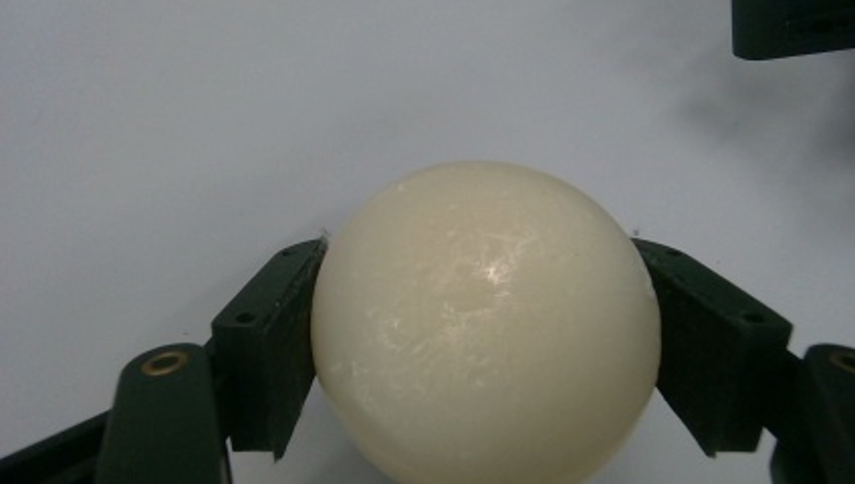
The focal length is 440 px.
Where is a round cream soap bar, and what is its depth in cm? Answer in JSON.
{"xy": [484, 317], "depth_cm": 7.0}
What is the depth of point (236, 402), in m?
0.07
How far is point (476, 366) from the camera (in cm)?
6.8
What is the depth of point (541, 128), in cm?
17.4
